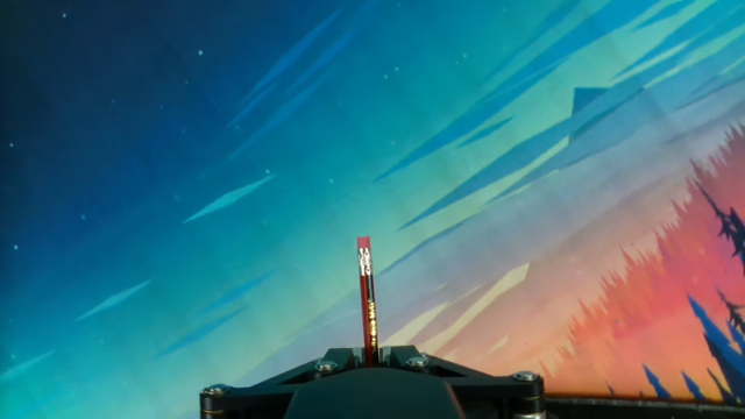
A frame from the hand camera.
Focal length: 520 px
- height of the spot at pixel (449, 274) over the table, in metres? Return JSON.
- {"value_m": 0.000}
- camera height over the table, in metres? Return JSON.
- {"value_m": 0.330}
